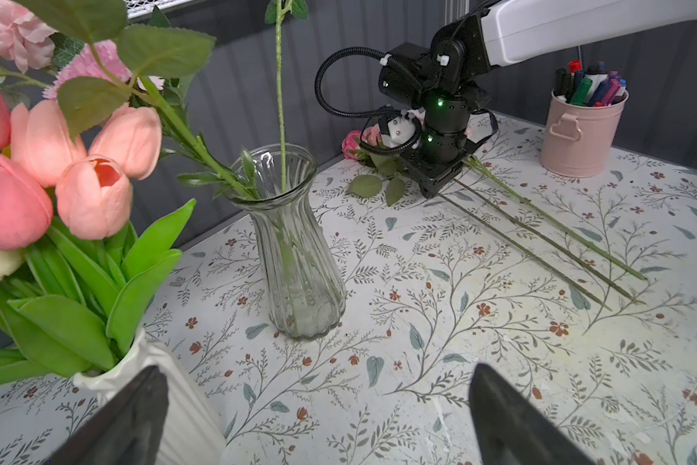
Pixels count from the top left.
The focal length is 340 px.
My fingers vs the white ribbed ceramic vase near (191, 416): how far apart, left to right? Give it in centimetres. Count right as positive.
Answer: -10.7
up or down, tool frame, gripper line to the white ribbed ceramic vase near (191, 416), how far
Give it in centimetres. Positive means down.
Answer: 21.4
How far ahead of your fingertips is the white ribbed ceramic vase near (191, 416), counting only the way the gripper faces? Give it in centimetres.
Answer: 11.8
